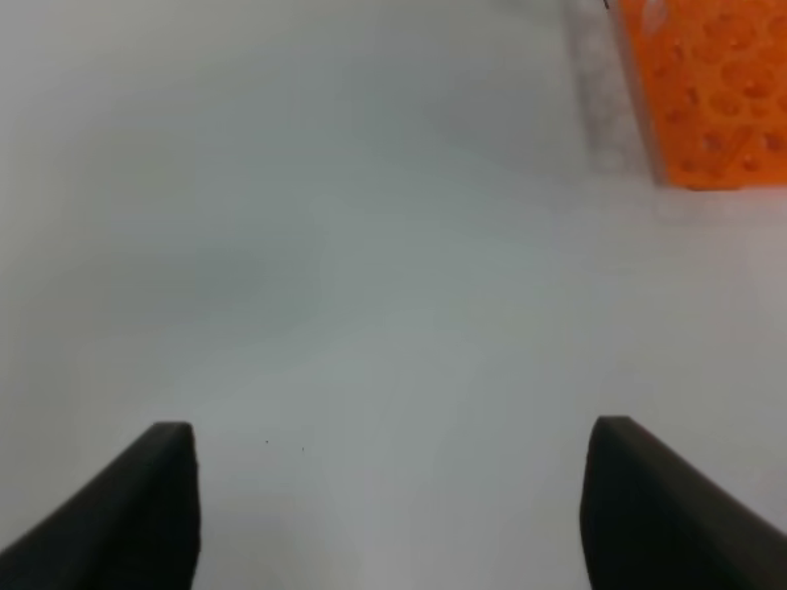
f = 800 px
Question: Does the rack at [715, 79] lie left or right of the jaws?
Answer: Right

